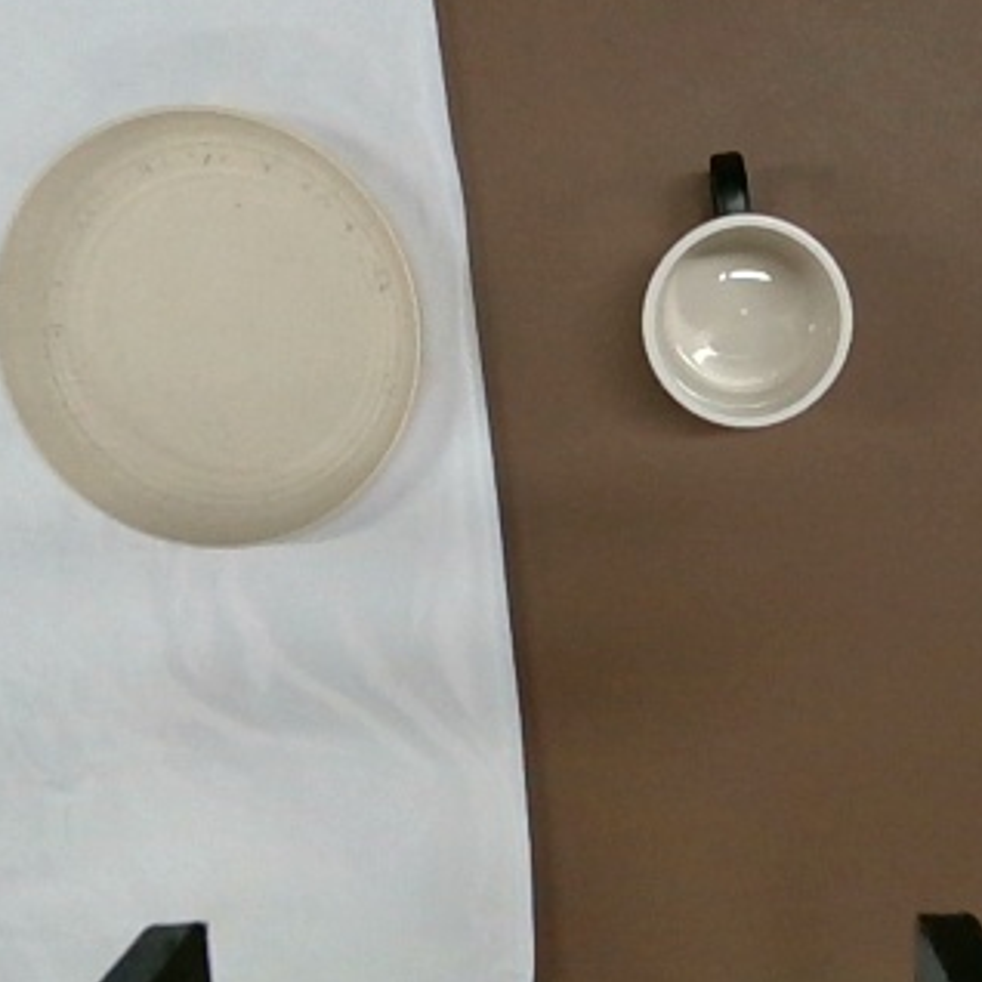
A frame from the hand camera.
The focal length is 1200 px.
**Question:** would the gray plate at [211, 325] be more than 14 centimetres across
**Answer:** yes

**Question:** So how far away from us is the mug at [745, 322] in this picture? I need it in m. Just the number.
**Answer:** 0.622

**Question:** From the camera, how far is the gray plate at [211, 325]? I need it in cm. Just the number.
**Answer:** 64.0

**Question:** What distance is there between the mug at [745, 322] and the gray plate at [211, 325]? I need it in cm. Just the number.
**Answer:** 28.5

